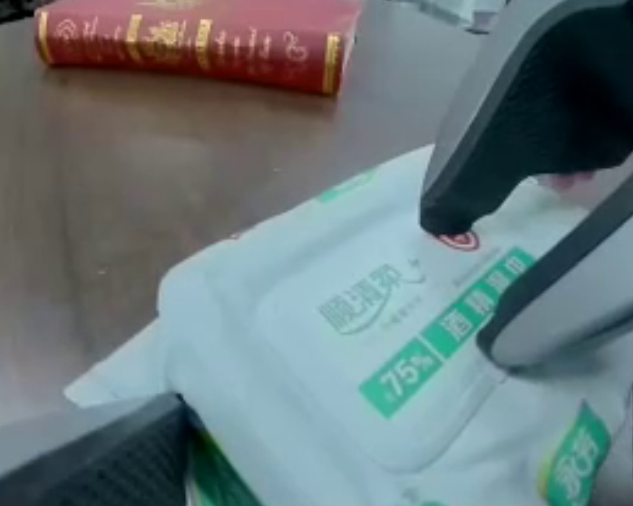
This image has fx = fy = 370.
measured depth of the lid @ (409, 331) (m): 0.100
nearest pick (the spot at pixel (402, 238), the spot at pixel (174, 206)): spot at pixel (402, 238)
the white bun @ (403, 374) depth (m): white bun not found
